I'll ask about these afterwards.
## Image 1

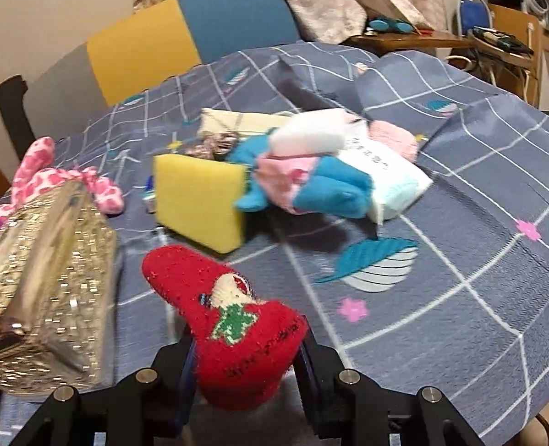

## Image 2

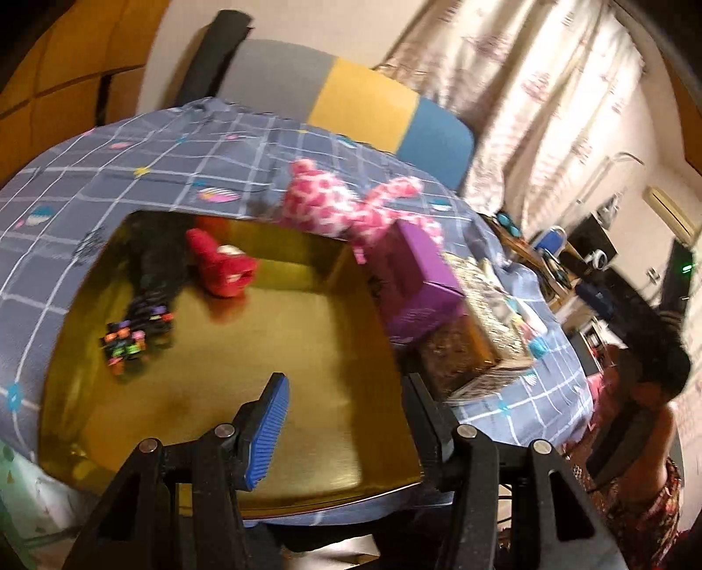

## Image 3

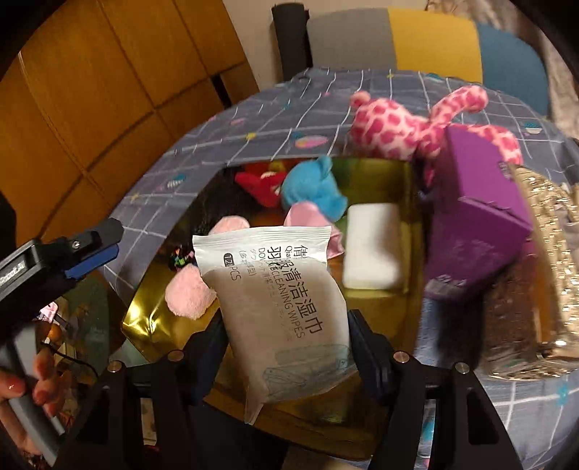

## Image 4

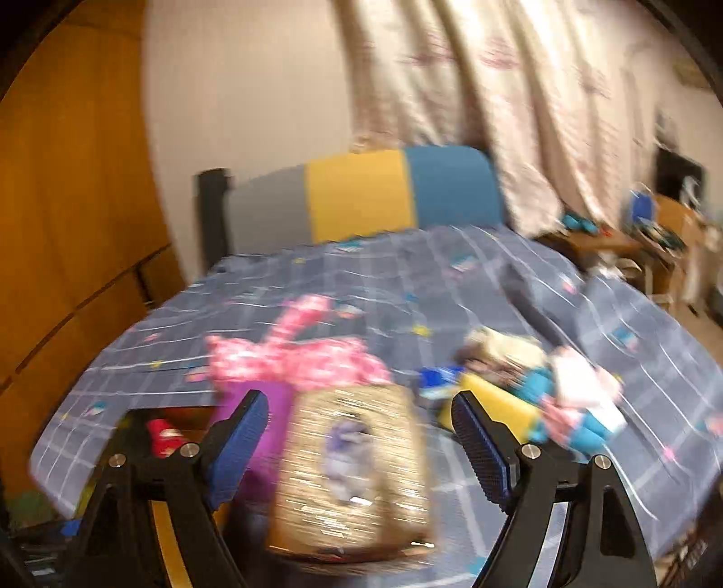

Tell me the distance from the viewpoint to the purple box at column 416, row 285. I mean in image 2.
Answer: 224 mm
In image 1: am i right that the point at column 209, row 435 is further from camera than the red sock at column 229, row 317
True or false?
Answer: true
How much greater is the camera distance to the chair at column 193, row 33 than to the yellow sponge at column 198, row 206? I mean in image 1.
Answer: 573 mm
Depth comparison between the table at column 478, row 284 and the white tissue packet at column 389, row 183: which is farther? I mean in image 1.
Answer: the white tissue packet
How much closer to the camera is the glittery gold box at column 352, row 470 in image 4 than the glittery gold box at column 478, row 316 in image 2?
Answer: 65 mm
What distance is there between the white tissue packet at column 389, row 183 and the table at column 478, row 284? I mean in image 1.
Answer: 107 mm
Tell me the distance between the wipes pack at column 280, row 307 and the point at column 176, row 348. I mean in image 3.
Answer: 185 mm
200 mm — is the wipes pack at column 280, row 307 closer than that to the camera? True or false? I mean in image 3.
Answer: true
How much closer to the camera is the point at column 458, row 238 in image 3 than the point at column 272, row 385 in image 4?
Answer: 154 mm
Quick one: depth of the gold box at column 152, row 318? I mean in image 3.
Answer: 238 mm
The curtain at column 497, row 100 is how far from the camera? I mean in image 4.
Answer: 757 mm
